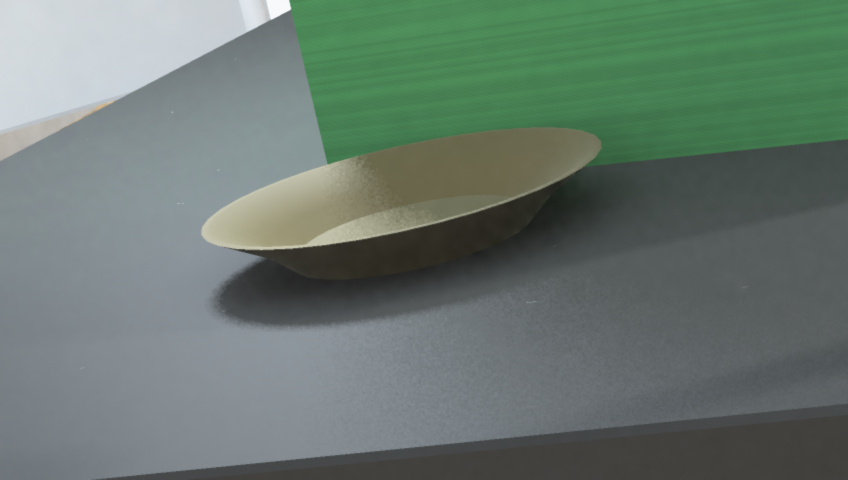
Give the depth of the point at (634,125) relative to the camera. -> 30.1 inches.
Give the depth of the plate @ (403,202) relative to the camera. -> 30.1 inches.
Give the depth of the point at (568,162) relative to the camera. -> 28.3 inches.
Give the depth of the point at (89,129) relative to the camera. -> 45.8 inches.
Give the depth of the point at (726,69) relative to the camera. -> 29.1 inches.
Give the depth of the point at (270,220) relative to the camera. -> 29.4 inches.
Estimate the distance from the camera to the point at (312,124). -> 39.8 inches.
